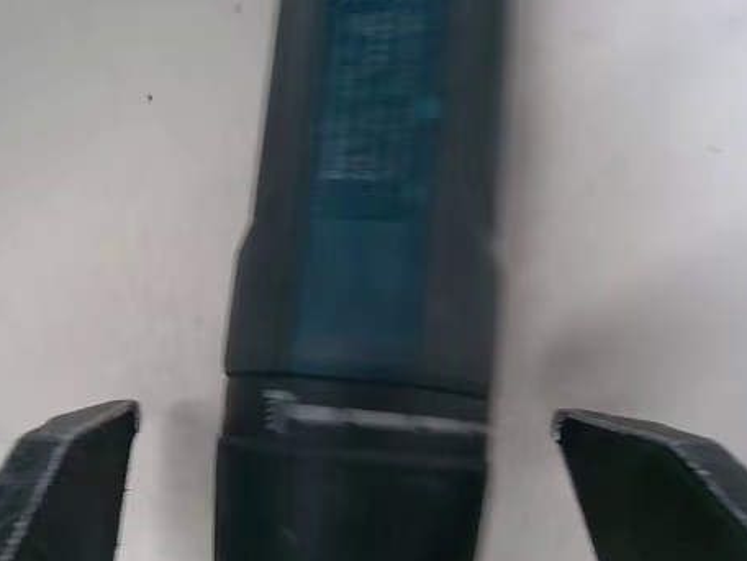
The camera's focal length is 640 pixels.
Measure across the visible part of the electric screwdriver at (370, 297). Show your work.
Actual size ≈ 3.8 cm
Edge pixels: (233, 289), (494, 306)
Size in the image = √((494 − 233)² + (306 − 289)²) = 262 px
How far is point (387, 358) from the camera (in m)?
0.082
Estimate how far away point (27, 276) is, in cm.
12.0
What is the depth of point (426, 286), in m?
0.084
